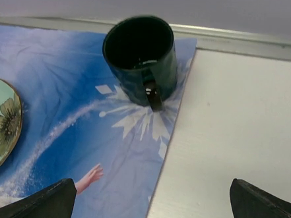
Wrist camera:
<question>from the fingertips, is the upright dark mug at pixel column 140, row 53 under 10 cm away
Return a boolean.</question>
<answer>False</answer>
